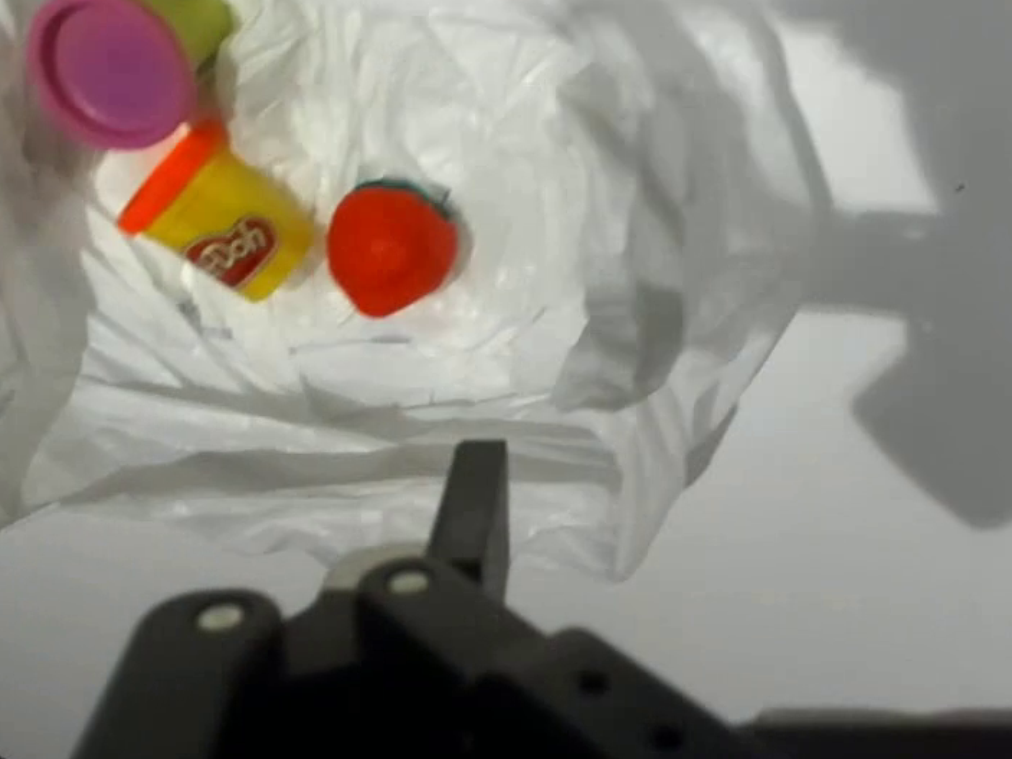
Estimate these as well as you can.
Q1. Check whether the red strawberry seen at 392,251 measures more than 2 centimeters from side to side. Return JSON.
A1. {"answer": true}

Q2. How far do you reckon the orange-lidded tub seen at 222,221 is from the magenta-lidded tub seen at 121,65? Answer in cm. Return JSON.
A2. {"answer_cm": 6.2}

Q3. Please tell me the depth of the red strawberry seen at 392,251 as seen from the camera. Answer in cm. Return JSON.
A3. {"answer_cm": 37.1}

